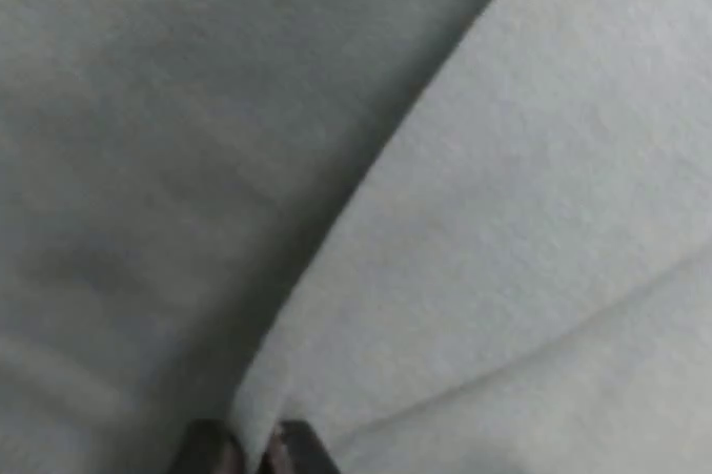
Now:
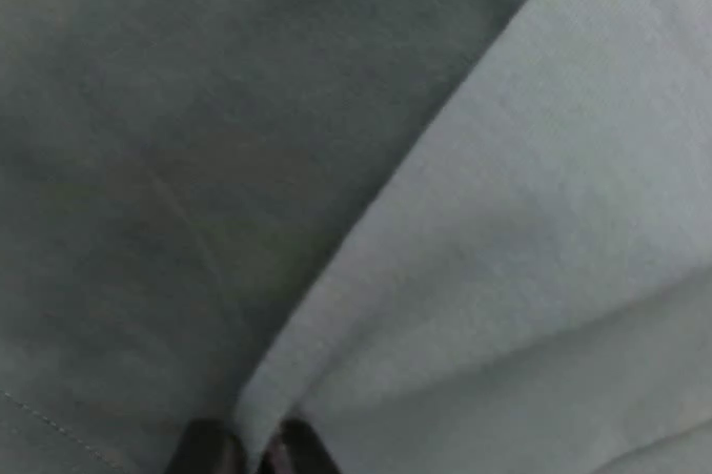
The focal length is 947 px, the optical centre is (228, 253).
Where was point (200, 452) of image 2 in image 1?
on the gripper
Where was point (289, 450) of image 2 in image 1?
on the gripper
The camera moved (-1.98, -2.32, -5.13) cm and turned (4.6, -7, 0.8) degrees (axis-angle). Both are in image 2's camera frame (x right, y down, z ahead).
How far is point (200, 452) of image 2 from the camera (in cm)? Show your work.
In image 1: it moves with the camera, so can't triangulate
Estimated depth: about 10.4 cm
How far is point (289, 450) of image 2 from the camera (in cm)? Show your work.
In image 1: it moves with the camera, so can't triangulate
Estimated depth: about 10.4 cm
